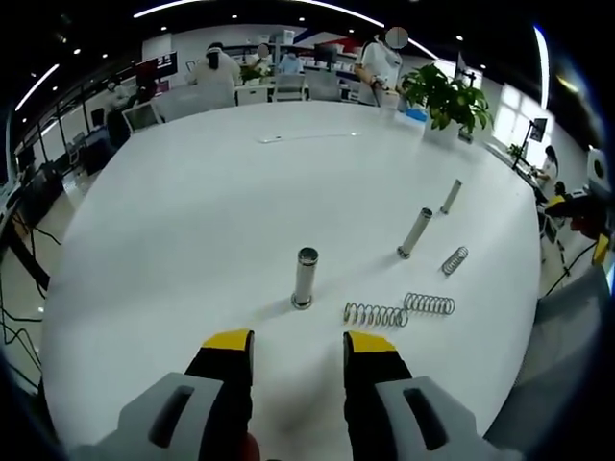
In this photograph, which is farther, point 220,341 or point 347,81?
point 347,81

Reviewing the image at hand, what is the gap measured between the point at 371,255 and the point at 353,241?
2.5cm

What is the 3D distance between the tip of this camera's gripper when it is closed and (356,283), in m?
0.07

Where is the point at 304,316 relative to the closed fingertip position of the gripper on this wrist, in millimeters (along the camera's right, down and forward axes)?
(-2, 0, 32)

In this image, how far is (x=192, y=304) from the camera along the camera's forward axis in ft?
0.48

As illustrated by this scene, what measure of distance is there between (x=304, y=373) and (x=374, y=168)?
1.100ft

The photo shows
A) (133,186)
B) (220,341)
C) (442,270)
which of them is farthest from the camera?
(133,186)

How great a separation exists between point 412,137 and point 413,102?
0.691 feet

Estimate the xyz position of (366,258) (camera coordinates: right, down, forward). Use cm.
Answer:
(6.2, 1.9, 19.1)

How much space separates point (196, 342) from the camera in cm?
12.4

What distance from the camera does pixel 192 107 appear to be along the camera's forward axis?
79.8 cm

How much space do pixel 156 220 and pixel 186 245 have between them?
78 millimetres

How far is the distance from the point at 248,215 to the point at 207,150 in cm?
25.5

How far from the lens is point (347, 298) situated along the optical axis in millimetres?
161

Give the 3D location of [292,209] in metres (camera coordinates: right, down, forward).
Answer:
(-0.012, -0.035, 0.236)

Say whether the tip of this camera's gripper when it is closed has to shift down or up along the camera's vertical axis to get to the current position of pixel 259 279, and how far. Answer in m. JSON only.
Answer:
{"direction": "up", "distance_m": 0.025}

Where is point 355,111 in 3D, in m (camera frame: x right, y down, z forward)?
(0.243, -0.591, 0.787)

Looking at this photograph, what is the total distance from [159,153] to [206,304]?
1.457 ft

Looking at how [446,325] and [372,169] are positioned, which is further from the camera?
[372,169]

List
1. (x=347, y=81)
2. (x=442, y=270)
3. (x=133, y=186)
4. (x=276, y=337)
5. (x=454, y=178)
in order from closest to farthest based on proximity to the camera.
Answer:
(x=276, y=337), (x=442, y=270), (x=133, y=186), (x=454, y=178), (x=347, y=81)

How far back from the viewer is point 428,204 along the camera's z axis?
272 mm

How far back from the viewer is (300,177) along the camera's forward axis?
0.955 feet

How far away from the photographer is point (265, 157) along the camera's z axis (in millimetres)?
339

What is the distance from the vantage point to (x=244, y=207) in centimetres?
23.3

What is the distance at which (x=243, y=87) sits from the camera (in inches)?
81.92

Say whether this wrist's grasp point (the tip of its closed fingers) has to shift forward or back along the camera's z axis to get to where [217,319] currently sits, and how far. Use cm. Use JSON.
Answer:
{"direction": "forward", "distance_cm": 2.4}

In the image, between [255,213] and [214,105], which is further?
[214,105]
